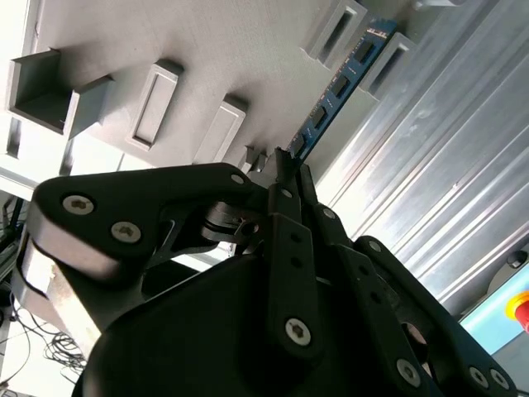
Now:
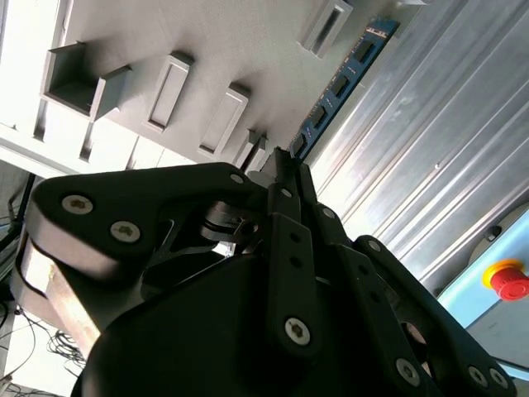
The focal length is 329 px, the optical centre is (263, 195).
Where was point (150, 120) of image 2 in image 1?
[134, 136]
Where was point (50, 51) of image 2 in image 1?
[14, 61]
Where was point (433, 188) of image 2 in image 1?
[451, 209]
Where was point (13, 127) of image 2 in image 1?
out of view
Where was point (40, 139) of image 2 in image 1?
[15, 155]
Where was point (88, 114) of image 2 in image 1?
[60, 132]
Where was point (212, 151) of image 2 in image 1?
hidden
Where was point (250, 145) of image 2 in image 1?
[248, 165]
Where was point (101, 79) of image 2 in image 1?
[74, 93]
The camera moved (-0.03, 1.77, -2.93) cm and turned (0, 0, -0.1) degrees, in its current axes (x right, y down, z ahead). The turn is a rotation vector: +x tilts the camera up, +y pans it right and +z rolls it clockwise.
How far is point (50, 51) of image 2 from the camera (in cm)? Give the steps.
Match in image 1: (14, 61)
Lens distortion: small
Without the rotation = (14, 61) rotated by (0, 0, 0.1) degrees = (14, 61)
Parallax in x = 14 - 50 = -36 px
Pixels from centre = 14 - 263 = -249 px
Depth = (focal length · move right - pixels from centre · move ahead) / parallax = (329 · (-0.03) - (-249) · (-2.93)) / (-36) = (-9.87 - 729.57) / (-36) = -739.44 / (-36) = 20.5 cm
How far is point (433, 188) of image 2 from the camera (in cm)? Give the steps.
Match in image 1: (451, 209)
Lens distortion: small
Without the rotation = (451, 209) rotated by (0, 0, 0.1) degrees = (451, 209)
Parallax in y = 209 - 188 = 21 px
Pixels from centre = 209 - 195 = 14 px
Depth = (focal length · move down - pixels from centre · move ahead) / parallax = (329 · 1.77 - 14 · (-2.93)) / 21 = (582.33 - (-41.02)) / 21 = 623.35 / 21 = 29.7 cm
